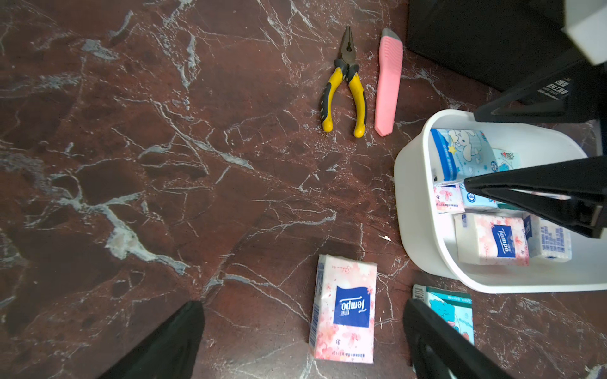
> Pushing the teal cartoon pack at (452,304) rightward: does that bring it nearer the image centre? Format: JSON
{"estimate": "no"}
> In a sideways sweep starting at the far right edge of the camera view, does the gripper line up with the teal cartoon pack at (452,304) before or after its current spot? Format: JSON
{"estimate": "before"}
